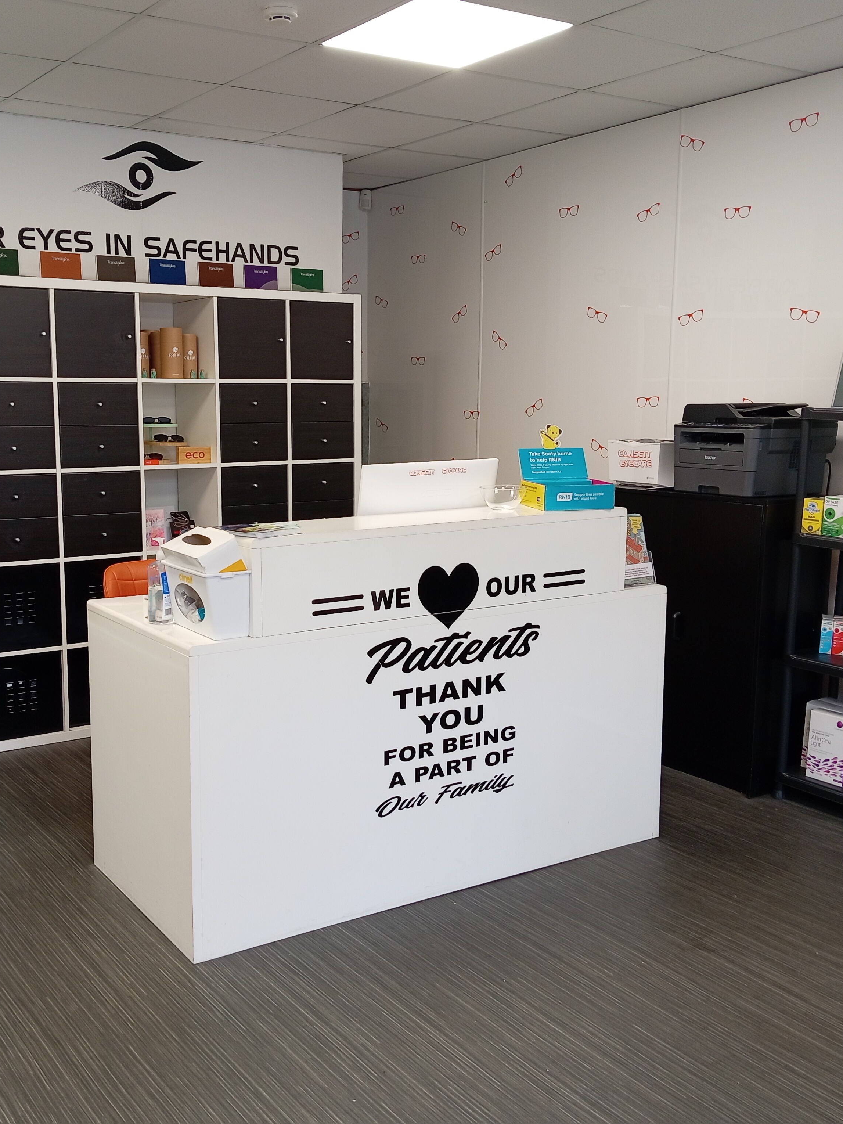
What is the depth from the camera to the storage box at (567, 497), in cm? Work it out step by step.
Edge pixels: (519, 495), (615, 495)
Actual size across the view ≈ 28.8 cm
Size in the image = 615 - 519 = 96 px
Focal length ≈ 1170 px
Depth = focal length · actual size / size in the image = 1170 · 28.8 / 96 = 351.0 cm
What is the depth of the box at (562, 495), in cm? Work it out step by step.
Edge pixels: (519, 495), (614, 496)
Actual size across the view ≈ 28.7 cm
Size in the image = √((614 - 519)² + (496 - 495)²) = 95 px
Depth = focal length · actual size / size in the image = 1170 · 28.7 / 95 = 353.5 cm
